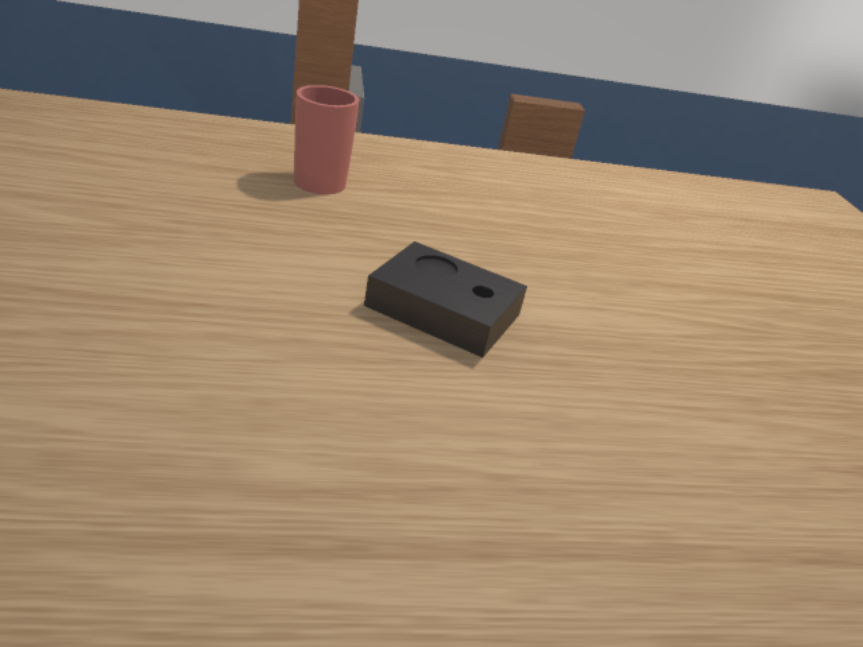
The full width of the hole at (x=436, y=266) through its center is 4 centimeters.
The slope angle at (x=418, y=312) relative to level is 90°.
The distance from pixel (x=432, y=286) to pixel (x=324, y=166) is 28 centimeters.
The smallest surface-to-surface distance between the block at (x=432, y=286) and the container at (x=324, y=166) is 19 centimeters.
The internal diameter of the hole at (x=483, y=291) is 2 centimeters.
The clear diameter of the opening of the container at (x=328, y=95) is 6 centimeters.
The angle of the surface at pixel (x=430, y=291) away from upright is 90°.
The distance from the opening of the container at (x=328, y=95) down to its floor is 11 centimeters.
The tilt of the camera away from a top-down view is 57°.
